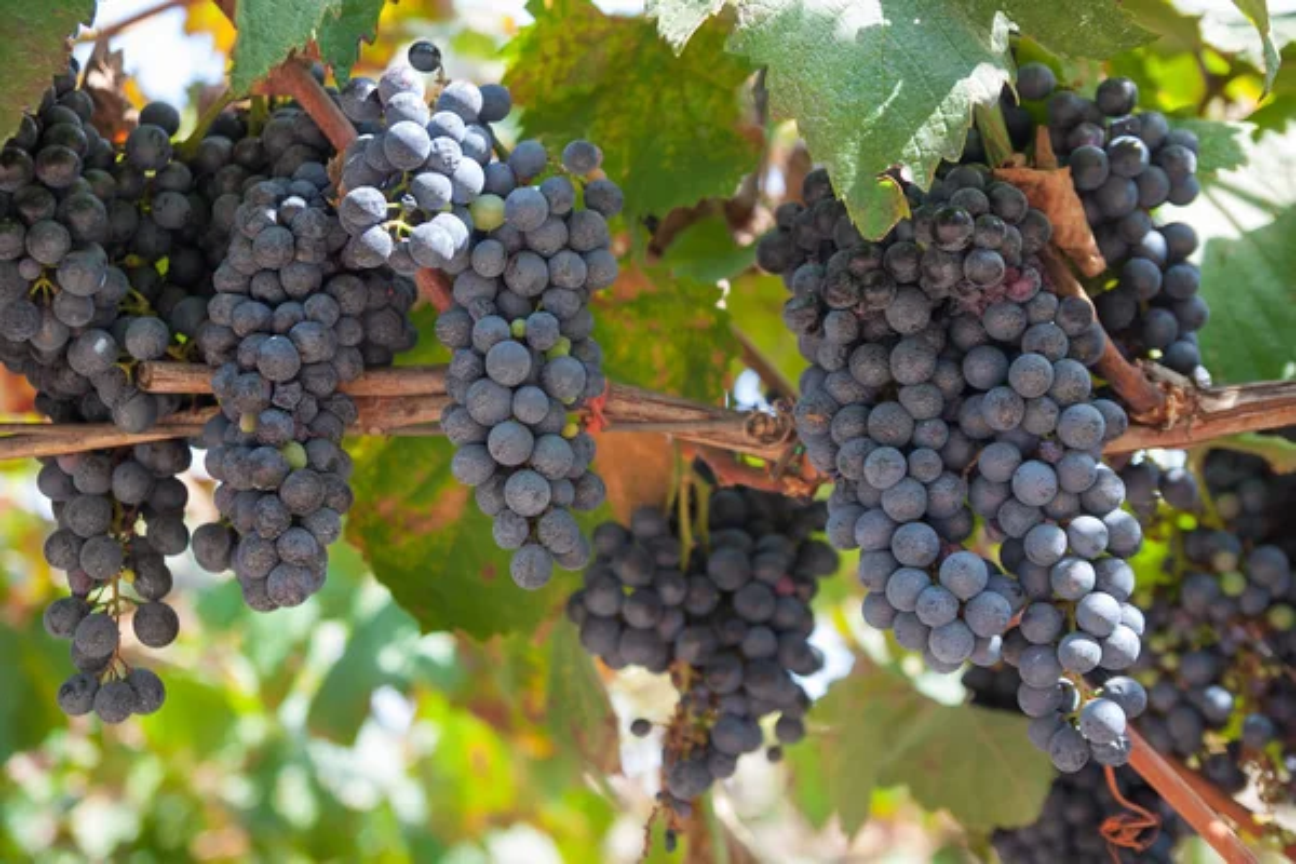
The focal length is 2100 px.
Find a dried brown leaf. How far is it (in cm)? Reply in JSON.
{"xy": [1059, 212], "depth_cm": 61.1}
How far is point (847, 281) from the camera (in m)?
0.60
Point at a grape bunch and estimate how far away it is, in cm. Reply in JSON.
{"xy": [966, 439], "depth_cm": 59.4}
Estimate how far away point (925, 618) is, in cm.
56.5
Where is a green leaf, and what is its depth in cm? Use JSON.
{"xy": [919, 754], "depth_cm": 82.7}
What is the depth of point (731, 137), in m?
0.76
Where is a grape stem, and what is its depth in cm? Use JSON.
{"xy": [1113, 361], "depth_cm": 62.3}
